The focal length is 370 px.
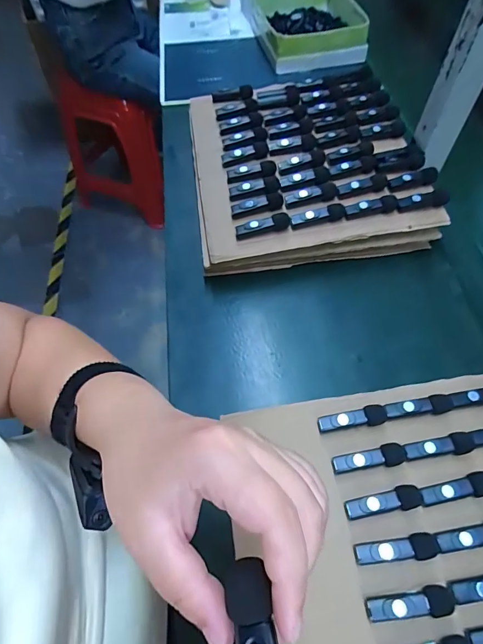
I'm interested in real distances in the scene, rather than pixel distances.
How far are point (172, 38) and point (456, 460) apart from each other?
0.895 m

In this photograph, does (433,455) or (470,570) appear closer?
(470,570)

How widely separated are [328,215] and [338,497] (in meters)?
0.308

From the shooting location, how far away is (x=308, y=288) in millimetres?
456

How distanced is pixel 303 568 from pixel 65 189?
1.837 metres

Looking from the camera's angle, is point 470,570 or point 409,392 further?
point 409,392

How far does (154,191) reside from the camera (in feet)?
4.703

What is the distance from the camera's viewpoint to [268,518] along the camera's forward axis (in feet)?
0.471

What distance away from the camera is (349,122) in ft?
1.731

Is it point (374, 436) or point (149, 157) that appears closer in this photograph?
point (374, 436)

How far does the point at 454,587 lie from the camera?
11.12 inches

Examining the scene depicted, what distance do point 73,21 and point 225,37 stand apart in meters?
0.588

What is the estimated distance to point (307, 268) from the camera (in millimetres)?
471

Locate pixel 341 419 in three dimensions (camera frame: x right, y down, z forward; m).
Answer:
(0.096, 0.093, 0.351)

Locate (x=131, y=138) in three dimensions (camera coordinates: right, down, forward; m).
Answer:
(-0.362, -0.611, 1.272)

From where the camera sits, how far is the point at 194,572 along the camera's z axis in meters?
0.155

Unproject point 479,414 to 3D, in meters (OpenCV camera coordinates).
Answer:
(0.230, 0.090, 0.348)

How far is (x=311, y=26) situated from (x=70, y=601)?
883mm

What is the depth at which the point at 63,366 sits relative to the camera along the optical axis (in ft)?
0.981

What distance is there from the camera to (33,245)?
150.6 cm

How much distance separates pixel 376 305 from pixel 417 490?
0.205 metres

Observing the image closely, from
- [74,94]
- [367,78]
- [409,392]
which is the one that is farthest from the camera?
[74,94]

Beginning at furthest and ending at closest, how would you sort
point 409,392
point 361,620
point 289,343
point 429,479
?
point 289,343
point 409,392
point 429,479
point 361,620
